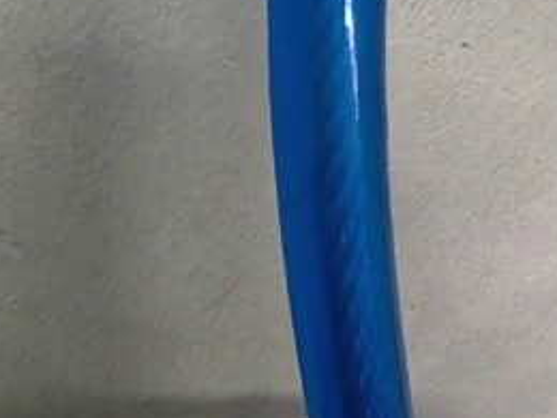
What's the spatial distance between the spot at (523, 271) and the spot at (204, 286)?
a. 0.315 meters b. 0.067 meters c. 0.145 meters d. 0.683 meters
b
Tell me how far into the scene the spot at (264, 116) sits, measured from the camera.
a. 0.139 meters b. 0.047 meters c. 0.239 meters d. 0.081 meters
a
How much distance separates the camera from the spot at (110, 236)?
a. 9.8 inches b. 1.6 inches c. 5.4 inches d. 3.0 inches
c
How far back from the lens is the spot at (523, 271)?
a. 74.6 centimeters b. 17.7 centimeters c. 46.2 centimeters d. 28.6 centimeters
b
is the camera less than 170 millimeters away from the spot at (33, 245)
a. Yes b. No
a
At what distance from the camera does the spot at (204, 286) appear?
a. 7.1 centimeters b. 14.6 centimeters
b
